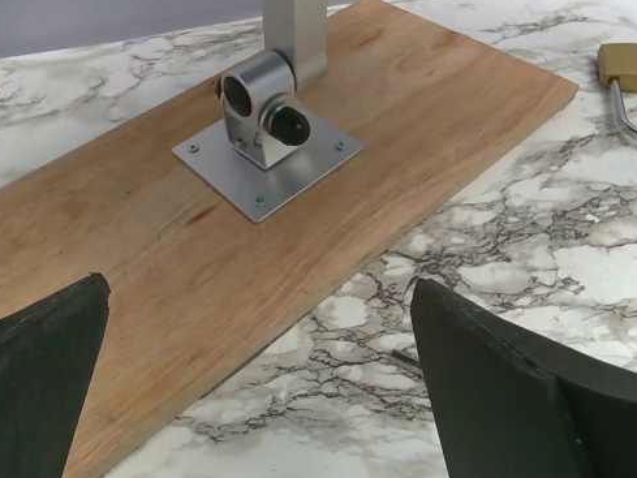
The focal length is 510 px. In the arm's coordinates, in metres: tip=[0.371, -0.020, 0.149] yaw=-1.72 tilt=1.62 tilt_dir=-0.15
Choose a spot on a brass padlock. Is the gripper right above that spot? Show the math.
Brass padlock: pixel (631, 67)
Going straight down, the gripper lands at: (287, 453)
Error right in the image ≈ 0.275 m
Error up in the image ≈ 0.276 m
Image right, in the arm's axes = (cos(yaw), sin(yaw)) = (cos(-1.72), sin(-1.72)) = (-0.149, -0.989)
Image up, in the arm's axes = (-sin(yaw), cos(yaw)) = (0.989, -0.149)
Move = error right × image right + error up × image up = 0.275 × (-0.149, -0.989) + 0.276 × (0.989, -0.149) = (0.232, -0.313) m
New position = tip + move = (0.371, -0.020) + (0.232, -0.313) = (0.603, -0.333) m
Distance to move = √(0.232² + (-0.313)²) = 0.390 m
Lined up (within 0.02 m)? 0.390 ≥ 0.02, so no
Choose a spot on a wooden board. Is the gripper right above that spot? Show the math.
Wooden board: pixel (207, 284)
Going straight down, the gripper lands at: (287, 453)
Error right in the image ≈ -0.045 m
Error up in the image ≈ 0.092 m
Image right, in the arm's axes = (cos(yaw), sin(yaw)) = (cos(-1.72), sin(-1.72)) = (-0.149, -0.989)
Image up, in the arm's axes = (-sin(yaw), cos(yaw)) = (0.989, -0.149)
Move = error right × image right + error up × image up = -0.045 × (-0.149, -0.989) + 0.092 × (0.989, -0.149) = (0.098, 0.031) m
New position = tip + move = (0.371, -0.020) + (0.098, 0.031) = (0.469, 0.011) m
Distance to move = √(0.098² + 0.031²) = 0.103 m
Lined up (within 0.02 m)? 0.103 ≥ 0.02, so no
